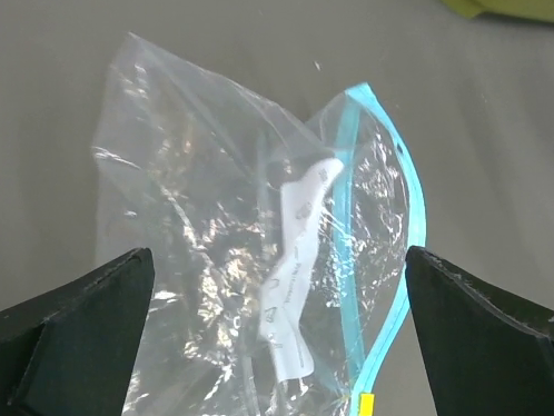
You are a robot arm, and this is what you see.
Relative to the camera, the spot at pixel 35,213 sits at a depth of 238 mm.
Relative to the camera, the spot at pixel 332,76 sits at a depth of 344 mm.
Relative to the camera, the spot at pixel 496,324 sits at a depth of 87 mm.
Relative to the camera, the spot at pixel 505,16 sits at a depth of 458 mm.
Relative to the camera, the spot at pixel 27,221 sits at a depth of 235 mm.
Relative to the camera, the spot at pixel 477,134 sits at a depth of 399 mm.
